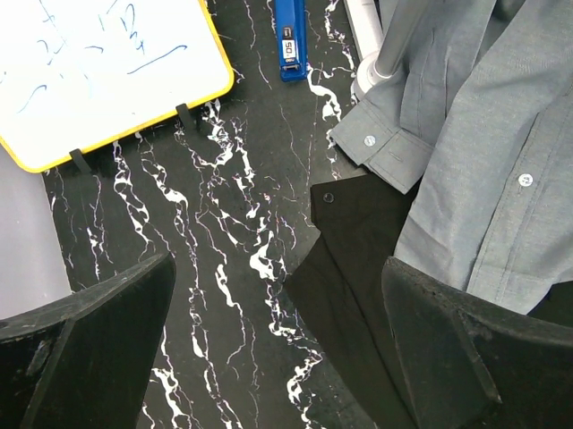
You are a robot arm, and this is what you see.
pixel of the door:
no door in this image
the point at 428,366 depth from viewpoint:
4.0 inches
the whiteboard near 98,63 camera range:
15.4 inches
